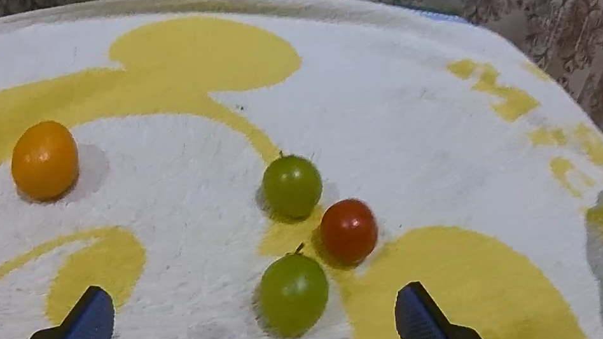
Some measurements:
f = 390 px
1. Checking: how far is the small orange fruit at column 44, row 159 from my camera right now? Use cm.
~17.4 centimeters.
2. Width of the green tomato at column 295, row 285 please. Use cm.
~2.6 centimeters.
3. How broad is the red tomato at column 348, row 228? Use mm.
~26 millimeters.
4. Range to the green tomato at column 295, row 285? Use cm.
~14.3 centimeters.
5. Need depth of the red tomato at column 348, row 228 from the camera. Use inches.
~6.5 inches.
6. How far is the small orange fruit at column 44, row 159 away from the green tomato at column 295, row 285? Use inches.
~5.2 inches.
